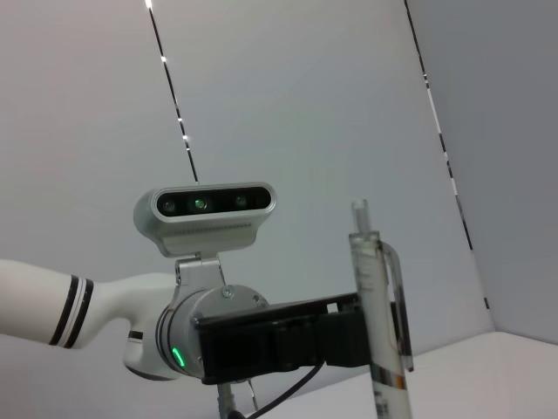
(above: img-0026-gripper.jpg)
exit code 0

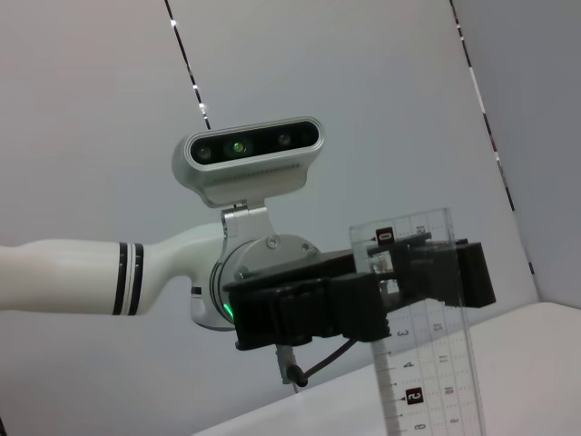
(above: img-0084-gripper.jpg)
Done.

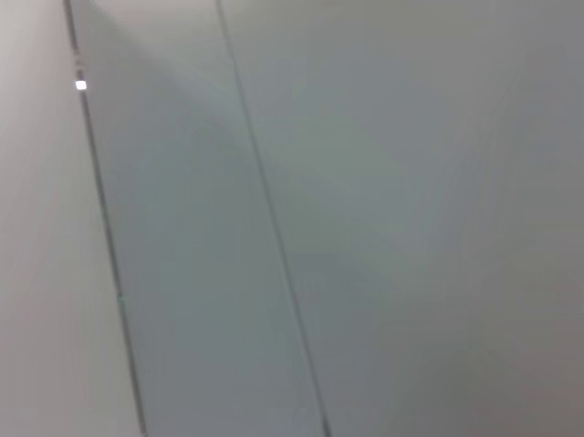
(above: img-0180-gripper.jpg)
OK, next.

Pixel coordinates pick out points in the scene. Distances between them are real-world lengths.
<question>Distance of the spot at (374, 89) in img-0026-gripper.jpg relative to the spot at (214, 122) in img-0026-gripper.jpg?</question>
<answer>about 27 centimetres</answer>
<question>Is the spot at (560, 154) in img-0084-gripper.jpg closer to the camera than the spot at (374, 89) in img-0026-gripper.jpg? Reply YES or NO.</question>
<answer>YES</answer>
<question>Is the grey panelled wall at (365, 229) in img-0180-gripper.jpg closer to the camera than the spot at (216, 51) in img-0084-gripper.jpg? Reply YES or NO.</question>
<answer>YES</answer>
